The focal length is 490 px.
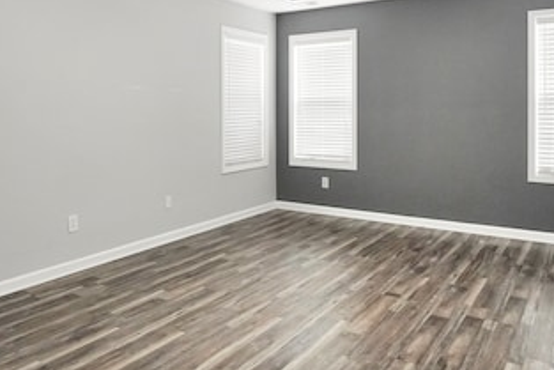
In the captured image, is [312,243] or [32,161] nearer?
[32,161]

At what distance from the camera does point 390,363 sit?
111 inches

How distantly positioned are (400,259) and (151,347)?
2468 millimetres

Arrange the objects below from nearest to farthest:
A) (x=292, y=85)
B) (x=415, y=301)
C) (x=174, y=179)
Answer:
(x=415, y=301) < (x=174, y=179) < (x=292, y=85)

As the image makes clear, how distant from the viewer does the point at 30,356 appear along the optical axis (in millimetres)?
2846

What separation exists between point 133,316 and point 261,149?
3.36 meters

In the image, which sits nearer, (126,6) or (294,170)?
(126,6)

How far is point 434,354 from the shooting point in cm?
290

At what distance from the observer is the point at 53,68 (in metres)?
3.79

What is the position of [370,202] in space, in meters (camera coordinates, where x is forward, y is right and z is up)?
(6.06, 1.13, -0.18)

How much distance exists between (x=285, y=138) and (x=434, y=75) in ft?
6.93

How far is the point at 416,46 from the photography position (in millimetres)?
5463

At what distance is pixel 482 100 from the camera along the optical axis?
5.17 metres

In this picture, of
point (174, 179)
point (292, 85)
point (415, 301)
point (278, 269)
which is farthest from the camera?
point (292, 85)

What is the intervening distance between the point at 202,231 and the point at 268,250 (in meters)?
1.00

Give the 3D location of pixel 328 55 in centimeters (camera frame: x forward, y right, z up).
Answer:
(613, 65, 167)

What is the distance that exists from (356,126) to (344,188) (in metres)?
0.79

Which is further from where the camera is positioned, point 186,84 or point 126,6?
point 186,84

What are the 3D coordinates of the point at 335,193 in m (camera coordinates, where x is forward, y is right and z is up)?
(6.30, 0.73, -0.08)

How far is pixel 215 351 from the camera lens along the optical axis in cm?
293

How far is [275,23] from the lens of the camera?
6.39m

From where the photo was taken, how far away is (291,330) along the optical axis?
321cm

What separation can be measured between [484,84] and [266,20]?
2.79 meters
